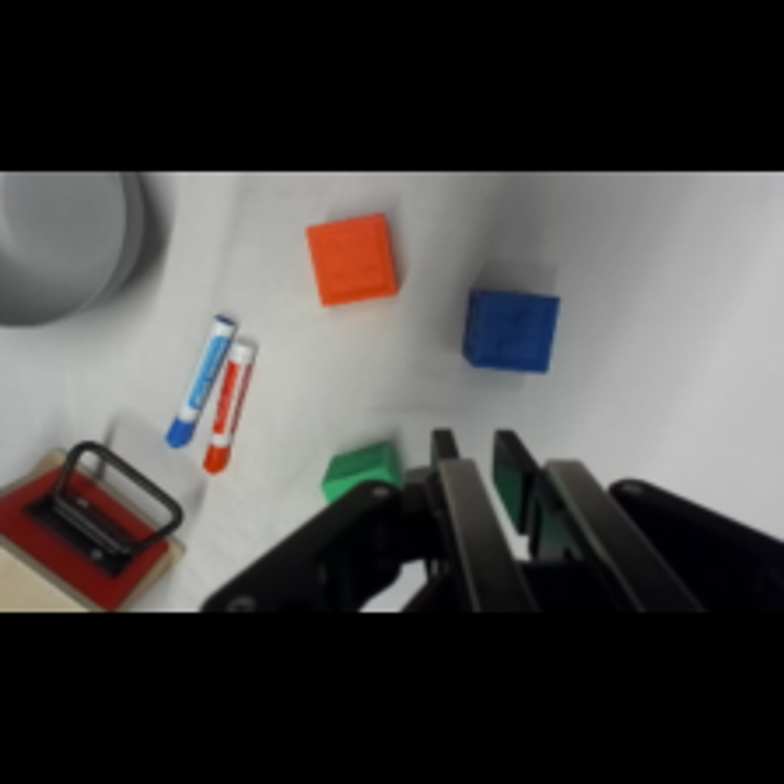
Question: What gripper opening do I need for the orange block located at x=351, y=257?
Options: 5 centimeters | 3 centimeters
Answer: 5 centimeters

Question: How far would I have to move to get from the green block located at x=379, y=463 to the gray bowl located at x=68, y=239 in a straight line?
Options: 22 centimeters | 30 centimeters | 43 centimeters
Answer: 30 centimeters

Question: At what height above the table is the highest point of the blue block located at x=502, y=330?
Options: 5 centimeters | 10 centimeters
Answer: 5 centimeters

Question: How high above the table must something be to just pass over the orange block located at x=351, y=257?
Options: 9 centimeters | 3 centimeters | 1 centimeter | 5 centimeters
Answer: 5 centimeters

